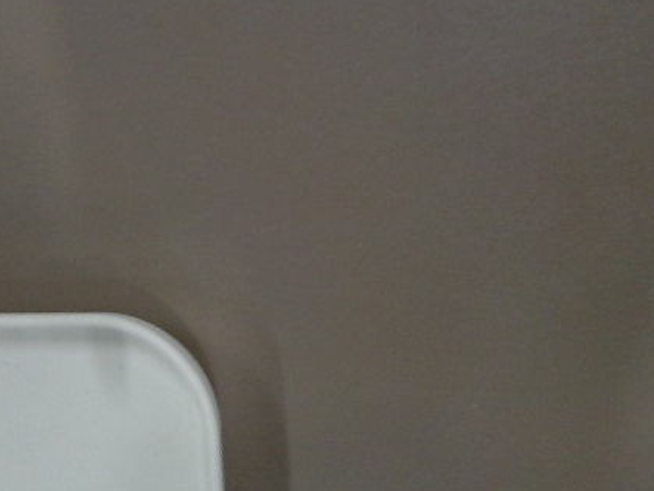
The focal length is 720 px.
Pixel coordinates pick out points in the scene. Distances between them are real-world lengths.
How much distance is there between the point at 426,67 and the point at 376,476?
0.12m

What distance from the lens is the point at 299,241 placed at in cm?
20.3

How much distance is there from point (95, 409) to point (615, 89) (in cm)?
17.2

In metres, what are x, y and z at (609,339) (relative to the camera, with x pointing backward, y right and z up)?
(-0.195, 0.074, -0.025)

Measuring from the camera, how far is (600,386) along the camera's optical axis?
7.78 inches

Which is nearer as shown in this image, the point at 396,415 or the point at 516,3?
the point at 516,3

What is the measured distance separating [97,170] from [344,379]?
95 mm

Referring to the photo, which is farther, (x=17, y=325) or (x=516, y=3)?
(x=17, y=325)

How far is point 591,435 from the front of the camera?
20.0 cm

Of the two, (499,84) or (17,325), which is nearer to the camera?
(499,84)

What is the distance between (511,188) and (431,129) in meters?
0.03

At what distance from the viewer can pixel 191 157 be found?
8.03 inches

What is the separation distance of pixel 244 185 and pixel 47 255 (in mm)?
67

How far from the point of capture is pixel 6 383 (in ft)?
0.73

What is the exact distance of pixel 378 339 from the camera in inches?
8.05

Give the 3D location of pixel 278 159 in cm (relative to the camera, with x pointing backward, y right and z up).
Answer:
(-20.0, -1.4, 2.4)

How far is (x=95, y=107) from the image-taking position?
0.21m

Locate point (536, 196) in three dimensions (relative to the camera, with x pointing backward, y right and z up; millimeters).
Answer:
(-192, 54, 13)

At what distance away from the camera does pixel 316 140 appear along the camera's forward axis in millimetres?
198

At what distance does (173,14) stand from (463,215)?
3.84 inches

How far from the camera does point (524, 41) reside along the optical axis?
0.19m
